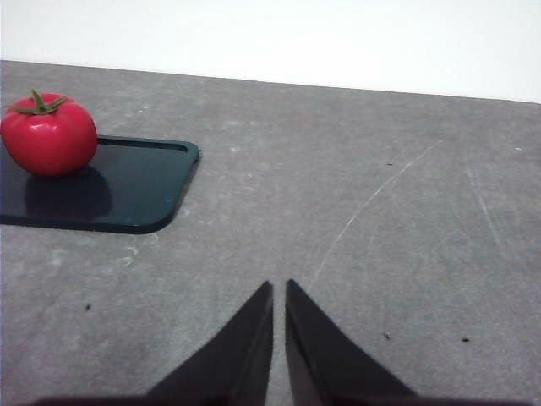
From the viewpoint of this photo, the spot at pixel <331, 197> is 38 centimeters away.
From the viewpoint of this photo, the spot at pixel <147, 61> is 68 centimeters away.
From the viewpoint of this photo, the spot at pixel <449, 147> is 51 centimeters away.
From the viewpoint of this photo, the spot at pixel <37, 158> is 34 centimeters away.
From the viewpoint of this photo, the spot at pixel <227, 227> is 33 centimeters away.
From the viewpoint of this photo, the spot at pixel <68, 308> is 25 centimeters away.
